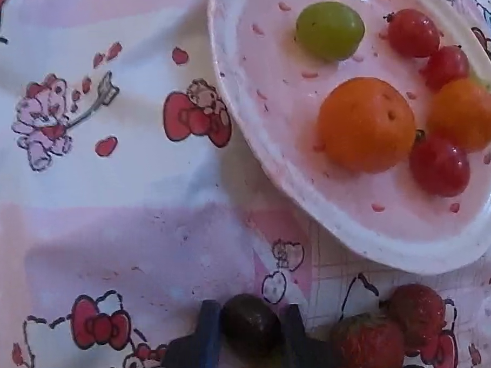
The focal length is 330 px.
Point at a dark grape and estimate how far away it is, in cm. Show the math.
Location: (250, 325)
Opposite edges: (234, 341), (270, 306)
Size in pixels = sqrt((270 - 234)**2 + (341 - 306)**2) = 50 px
True size ~ 1.8 cm
Distance from the camera = focal length * true size / size in pixels = 330 * 1.8 / 50 = 11.9 cm
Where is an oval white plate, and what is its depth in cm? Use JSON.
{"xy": [484, 229], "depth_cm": 14.6}
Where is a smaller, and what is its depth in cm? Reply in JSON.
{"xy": [464, 114], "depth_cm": 14.1}
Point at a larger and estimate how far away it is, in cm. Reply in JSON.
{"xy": [367, 124], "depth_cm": 11.8}
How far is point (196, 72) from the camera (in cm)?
12.3
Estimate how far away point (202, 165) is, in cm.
11.5
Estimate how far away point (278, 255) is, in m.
0.130
